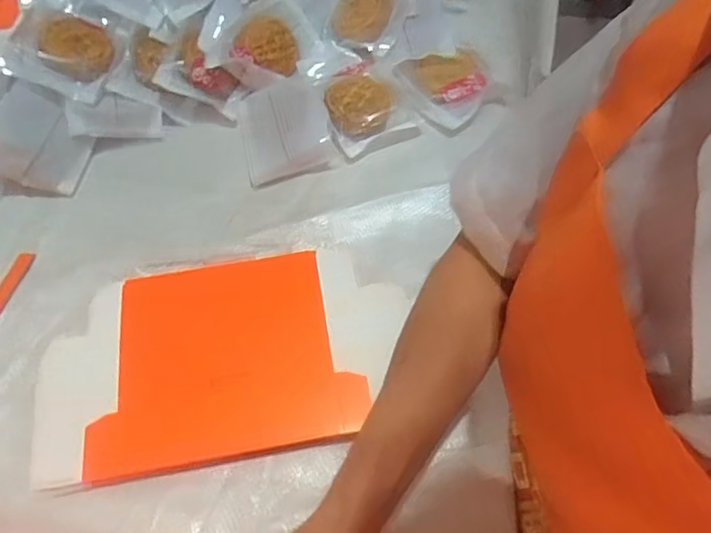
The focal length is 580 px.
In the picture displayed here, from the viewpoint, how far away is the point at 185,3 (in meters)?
0.614

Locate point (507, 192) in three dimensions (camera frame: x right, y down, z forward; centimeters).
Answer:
(8.9, -4.4, 34.0)

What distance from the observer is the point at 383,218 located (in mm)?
543

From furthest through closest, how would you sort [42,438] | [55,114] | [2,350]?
[55,114] > [2,350] > [42,438]

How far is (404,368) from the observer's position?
14.78 inches

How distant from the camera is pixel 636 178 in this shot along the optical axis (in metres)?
0.228

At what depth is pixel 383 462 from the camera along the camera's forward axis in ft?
1.124

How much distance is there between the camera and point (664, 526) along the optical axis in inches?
8.62

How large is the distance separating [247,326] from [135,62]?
32.3 cm

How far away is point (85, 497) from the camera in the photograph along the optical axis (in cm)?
42.5

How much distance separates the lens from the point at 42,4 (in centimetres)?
62.4

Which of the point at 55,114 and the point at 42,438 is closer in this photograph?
the point at 42,438

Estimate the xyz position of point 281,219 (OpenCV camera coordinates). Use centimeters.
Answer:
(-7.0, -4.5, 55.4)

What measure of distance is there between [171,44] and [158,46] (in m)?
0.014

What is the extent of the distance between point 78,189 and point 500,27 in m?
0.506

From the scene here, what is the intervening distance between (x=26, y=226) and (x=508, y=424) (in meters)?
0.466

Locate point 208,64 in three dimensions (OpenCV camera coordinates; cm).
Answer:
(-15.0, -20.6, 59.4)

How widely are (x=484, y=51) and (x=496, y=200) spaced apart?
34.2cm

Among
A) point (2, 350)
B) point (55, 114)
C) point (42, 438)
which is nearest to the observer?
point (42, 438)

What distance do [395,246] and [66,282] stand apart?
0.294 meters

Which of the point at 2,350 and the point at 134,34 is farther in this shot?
the point at 134,34

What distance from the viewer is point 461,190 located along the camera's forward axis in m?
0.380

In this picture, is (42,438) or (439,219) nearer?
(42,438)
